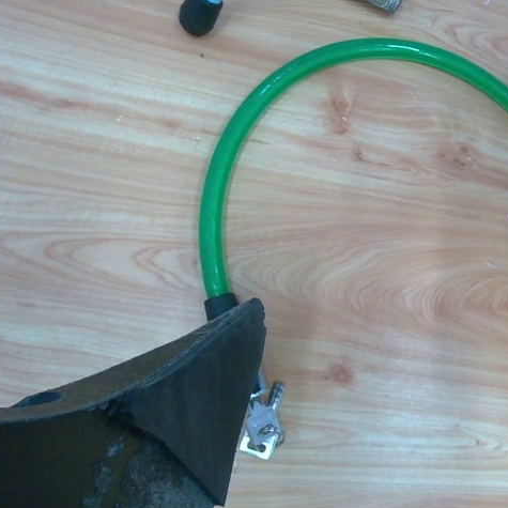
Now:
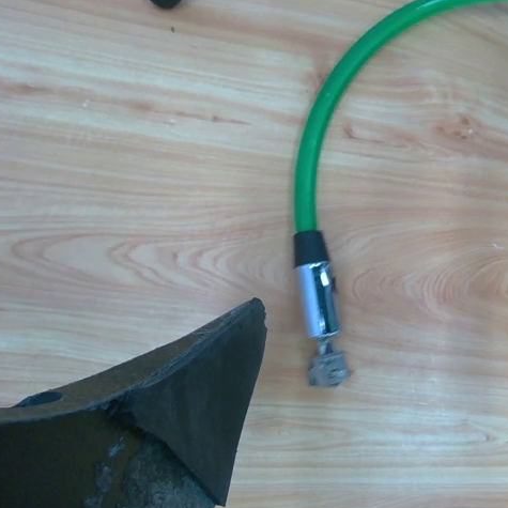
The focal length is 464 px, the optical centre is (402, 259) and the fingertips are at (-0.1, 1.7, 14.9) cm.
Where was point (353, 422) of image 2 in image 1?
[353, 424]
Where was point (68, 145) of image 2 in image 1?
[102, 157]
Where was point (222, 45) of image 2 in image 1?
[247, 71]
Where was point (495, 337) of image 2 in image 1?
[487, 349]
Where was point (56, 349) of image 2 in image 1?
[80, 344]
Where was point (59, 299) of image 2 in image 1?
[85, 298]
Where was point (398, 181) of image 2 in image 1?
[401, 201]
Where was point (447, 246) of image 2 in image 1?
[444, 263]
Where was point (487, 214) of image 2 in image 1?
[481, 235]
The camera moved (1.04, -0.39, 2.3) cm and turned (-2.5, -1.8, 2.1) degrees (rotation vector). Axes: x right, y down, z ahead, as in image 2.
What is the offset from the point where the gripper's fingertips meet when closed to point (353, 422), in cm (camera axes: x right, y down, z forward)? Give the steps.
Match in image 1: (353, 424)
Lens distortion: small
With the camera's turn undone = (353, 424) rotated by (2.5, 1.8, -2.1) degrees = (374, 403)
Parallax in x = 374 - 353 = 21 px
Pixels from centre = 374 - 402 = -28 px
Depth = (focal length · move right - pixels from centre · move ahead) / parallax = (464 · 1.04 - (-28) · 2.3) / 21 = (482.56 - (-64.4)) / 21 = 546.96 / 21 = 26.0 cm
Right of the camera = (x - centre x) · depth / focal length = (353 - 402) · 26.0 / 464 = -2.7 cm
Down from the camera = (y - centre y) · depth / focal length = (422 - 259) · 26.0 / 464 = 9.1 cm
Offset = (right, down, depth) - fingertips = (-2.7, 9.1, 26.0) - (-0.1, 1.7, 14.9) = (-2.6, 7.4, 11.1) cm
Between the fingers? no
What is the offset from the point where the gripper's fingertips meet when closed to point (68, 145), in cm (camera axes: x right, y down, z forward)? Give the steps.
Match in image 1: (102, 157)
Lens distortion: small
With the camera's turn undone = (102, 157) rotated by (2.5, 1.8, -2.1) degrees = (116, 149)
Parallax in x = 116 - 68 = 48 px
Pixels from centre = 116 - 402 = -286 px
Depth = (focal length · move right - pixels from centre · move ahead) / parallax = (464 · 1.04 - (-286) · 2.3) / 48 = (482.56 - (-657.8)) / 48 = 1140.36 / 48 = 23.8 cm
Right of the camera ≈ -17.3 cm
Down from the camera ≈ -5.9 cm
Offset = (right, down, depth) - fingertips = (-17.3, -5.9, 23.8) - (-0.1, 1.7, 14.9) = (-17.2, -7.6, 8.9) cm
Between the fingers? no
